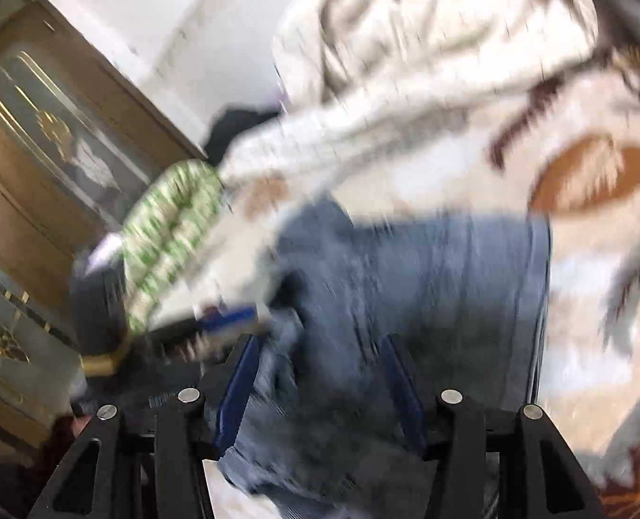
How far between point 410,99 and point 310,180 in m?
0.204

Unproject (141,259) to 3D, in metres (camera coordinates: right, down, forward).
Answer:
(-0.351, -0.001, 0.494)

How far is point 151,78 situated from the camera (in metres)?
1.006

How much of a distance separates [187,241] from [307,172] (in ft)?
0.963

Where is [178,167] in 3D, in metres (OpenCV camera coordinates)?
(-0.315, -0.207, 0.573)

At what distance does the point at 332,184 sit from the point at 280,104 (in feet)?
1.237

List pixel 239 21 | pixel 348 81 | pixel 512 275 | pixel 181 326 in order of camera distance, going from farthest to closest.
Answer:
pixel 239 21, pixel 348 81, pixel 181 326, pixel 512 275

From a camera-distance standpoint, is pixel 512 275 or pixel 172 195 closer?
pixel 512 275

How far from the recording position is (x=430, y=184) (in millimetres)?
284

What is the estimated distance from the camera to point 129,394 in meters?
0.139

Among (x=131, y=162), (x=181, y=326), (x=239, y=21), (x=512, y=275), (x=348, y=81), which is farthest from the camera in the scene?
(x=131, y=162)

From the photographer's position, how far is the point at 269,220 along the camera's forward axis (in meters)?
0.452

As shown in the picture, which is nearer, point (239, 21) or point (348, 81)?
point (348, 81)

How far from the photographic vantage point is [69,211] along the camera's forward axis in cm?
83.5

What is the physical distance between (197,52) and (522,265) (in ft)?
4.000

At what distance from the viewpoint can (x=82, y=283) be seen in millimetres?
133

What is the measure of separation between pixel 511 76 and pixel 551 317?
1.000 ft

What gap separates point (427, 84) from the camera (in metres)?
0.310

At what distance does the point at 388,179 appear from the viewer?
33.5 centimetres

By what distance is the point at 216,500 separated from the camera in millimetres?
182

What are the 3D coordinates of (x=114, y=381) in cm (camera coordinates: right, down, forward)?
(-13.8, 8.1, 14.5)

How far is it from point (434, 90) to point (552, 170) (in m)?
0.189

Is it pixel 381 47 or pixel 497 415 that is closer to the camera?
pixel 497 415
